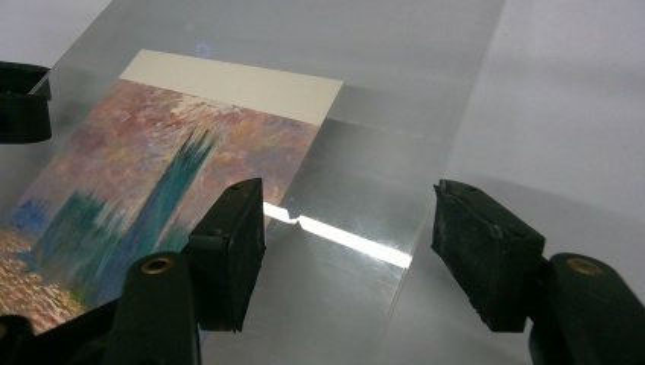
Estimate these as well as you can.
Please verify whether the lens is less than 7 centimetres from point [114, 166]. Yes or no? No.
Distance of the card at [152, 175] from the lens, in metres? 0.138 metres or so.
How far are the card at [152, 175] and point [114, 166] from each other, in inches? Around 1.0 inches, point to point.
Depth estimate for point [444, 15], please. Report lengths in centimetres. About 15.3 centimetres.
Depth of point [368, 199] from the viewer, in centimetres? The depth is 13.8 centimetres.
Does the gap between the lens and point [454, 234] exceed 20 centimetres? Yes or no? No.
